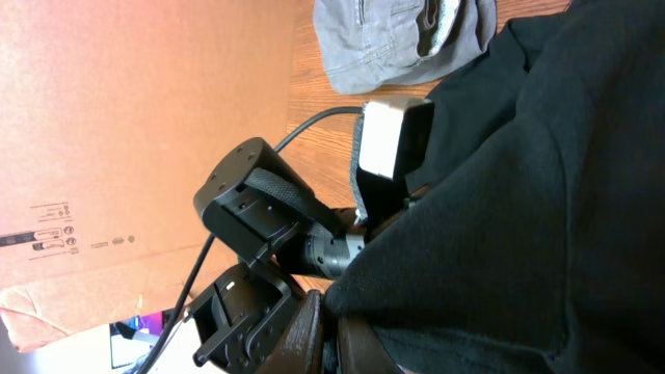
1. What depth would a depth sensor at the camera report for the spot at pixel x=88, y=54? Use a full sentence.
Looking through the camera, the spot at pixel x=88, y=54 is about 0.617 m away.
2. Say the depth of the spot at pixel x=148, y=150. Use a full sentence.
The camera is separated from the spot at pixel x=148, y=150 by 0.702 m.
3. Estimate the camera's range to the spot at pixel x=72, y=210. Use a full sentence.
The spot at pixel x=72, y=210 is at a depth of 0.658 m.
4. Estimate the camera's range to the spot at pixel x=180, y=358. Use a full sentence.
The distance from the camera to the spot at pixel x=180, y=358 comes out to 0.231 m.
